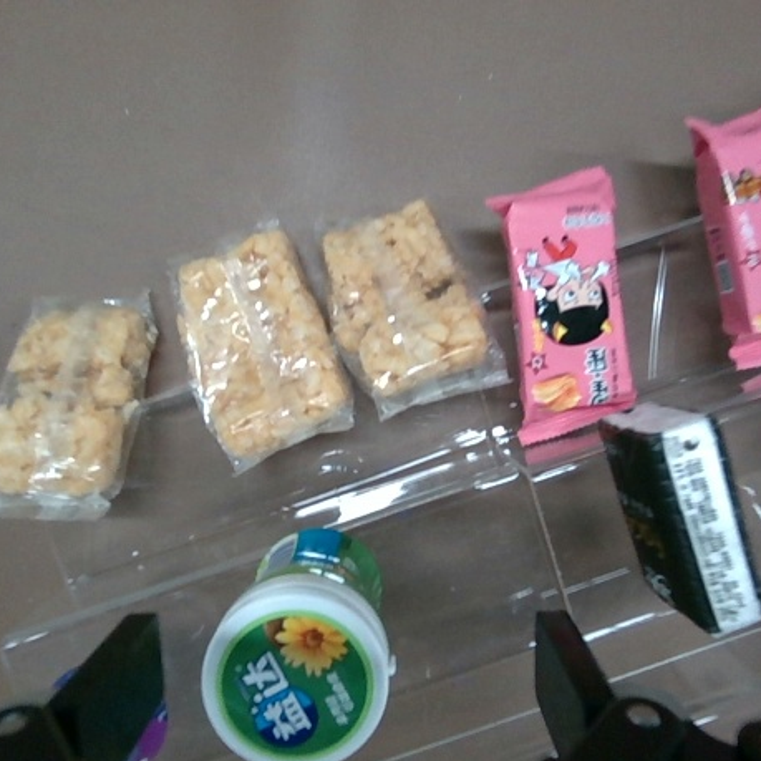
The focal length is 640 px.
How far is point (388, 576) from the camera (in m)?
0.351
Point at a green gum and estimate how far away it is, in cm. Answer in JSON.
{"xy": [294, 675], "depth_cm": 18.4}
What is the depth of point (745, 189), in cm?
28.5
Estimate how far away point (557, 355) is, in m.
0.287
